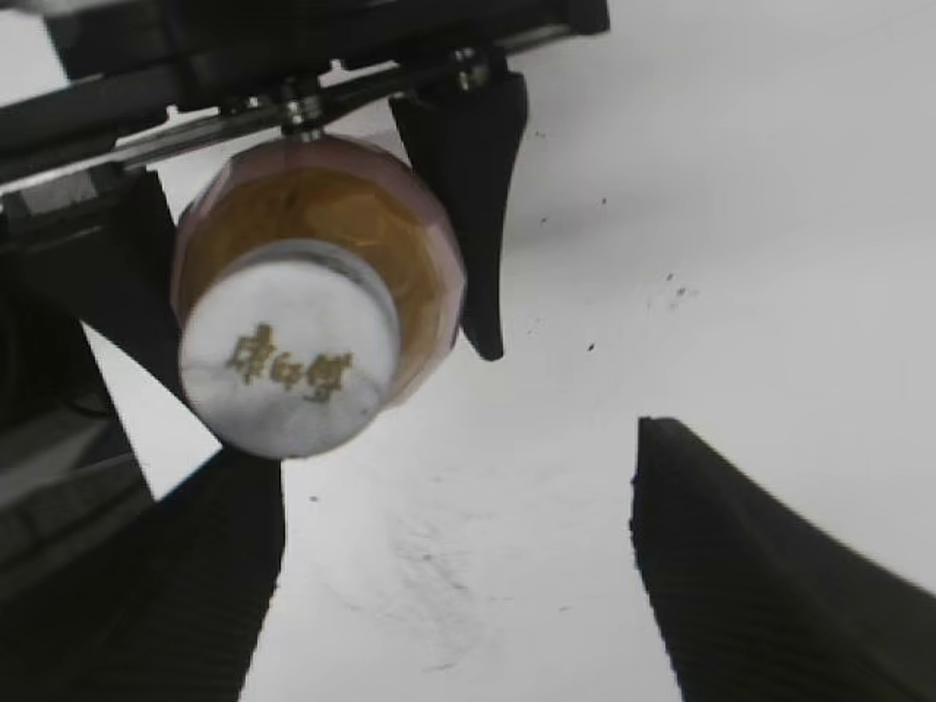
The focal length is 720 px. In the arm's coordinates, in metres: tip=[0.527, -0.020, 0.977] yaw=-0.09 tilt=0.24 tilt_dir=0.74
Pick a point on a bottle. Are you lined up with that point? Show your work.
Bottle: pixel (319, 271)
Going straight down, the gripper lands at: (429, 389)
Offset right in the picture ≈ -0.022 m
Offset up in the picture ≈ 0.037 m
Picture right, in the arm's axes = (cos(yaw), sin(yaw)) = (cos(-0.09), sin(-0.09)) = (0.996, -0.090)
Picture up, in the arm's axes = (-sin(yaw), cos(yaw)) = (0.090, 0.996)
Move = offset right × picture right + offset up × picture up = -0.022 × (0.996, -0.090) + 0.037 × (0.090, 0.996) = (-0.019, 0.039) m
New position = tip + move = (0.527, -0.020) + (-0.019, 0.039) = (0.508, 0.019) m
Distance to move = √((-0.019)² + 0.039²) = 0.043 m
Lined up (within 0.02 m)? 0.043 ≥ 0.02, so no
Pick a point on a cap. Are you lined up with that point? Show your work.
Cap: pixel (290, 342)
Going straight down, the gripper lands at: (429, 389)
Offset right in the picture ≈ -0.027 m
Offset up in the picture ≈ 0.027 m
Picture right, in the arm's axes = (cos(yaw), sin(yaw)) = (cos(-0.09), sin(-0.09)) = (0.996, -0.090)
Picture up, in the arm's axes = (-sin(yaw), cos(yaw)) = (0.090, 0.996)
Move = offset right × picture right + offset up × picture up = -0.027 × (0.996, -0.090) + 0.027 × (0.090, 0.996) = (-0.024, 0.029) m
New position = tip + move = (0.527, -0.020) + (-0.024, 0.029) = (0.503, 0.009) m
Distance to move = √((-0.024)² + 0.029²) = 0.038 m
Lined up (within 0.02 m)? 0.038 ≥ 0.02, so no
